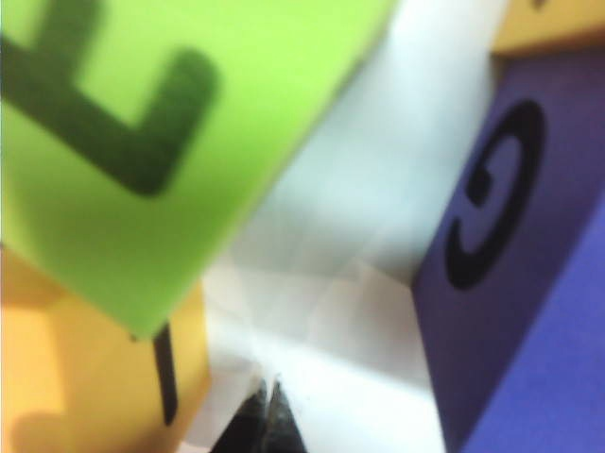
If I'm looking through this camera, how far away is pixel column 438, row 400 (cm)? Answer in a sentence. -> The camera sees pixel column 438, row 400 at a depth of 6.5 centimeters.
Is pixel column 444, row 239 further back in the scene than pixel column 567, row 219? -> yes
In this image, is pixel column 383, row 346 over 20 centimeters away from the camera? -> no
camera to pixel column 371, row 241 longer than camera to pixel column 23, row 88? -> yes
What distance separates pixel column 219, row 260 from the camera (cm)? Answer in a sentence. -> In this image, the depth of pixel column 219, row 260 is roughly 10.4 centimeters.
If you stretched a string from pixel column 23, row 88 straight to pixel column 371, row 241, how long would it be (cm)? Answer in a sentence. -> The 3D distance between pixel column 23, row 88 and pixel column 371, row 241 comes to 7.2 centimeters.
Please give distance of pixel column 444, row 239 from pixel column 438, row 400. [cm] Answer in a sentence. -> The direct distance between pixel column 444, row 239 and pixel column 438, row 400 works out to 3.3 centimeters.
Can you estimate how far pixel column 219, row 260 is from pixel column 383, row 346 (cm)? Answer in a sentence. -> A straight line from pixel column 383, row 346 to pixel column 219, row 260 would be 4.5 centimeters long.
